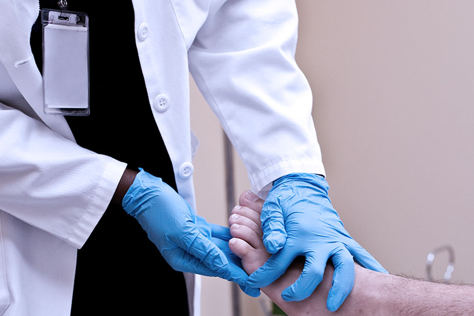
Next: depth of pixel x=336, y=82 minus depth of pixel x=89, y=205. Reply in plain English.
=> Depth-wise, pixel x=336, y=82 exceeds pixel x=89, y=205 by 117.5 centimetres.
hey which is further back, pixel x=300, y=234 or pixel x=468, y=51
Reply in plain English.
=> Between pixel x=300, y=234 and pixel x=468, y=51, the object deeper in the scene is pixel x=468, y=51.
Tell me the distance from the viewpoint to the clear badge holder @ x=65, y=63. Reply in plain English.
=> The distance between the lens and the clear badge holder @ x=65, y=63 is 94.3 centimetres.
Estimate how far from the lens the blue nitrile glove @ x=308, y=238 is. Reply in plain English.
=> Relative to the camera, the blue nitrile glove @ x=308, y=238 sits at a depth of 99.6 centimetres.
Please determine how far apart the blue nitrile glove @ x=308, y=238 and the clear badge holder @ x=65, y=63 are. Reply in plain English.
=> Between the blue nitrile glove @ x=308, y=238 and the clear badge holder @ x=65, y=63, the distance is 38.8 centimetres.
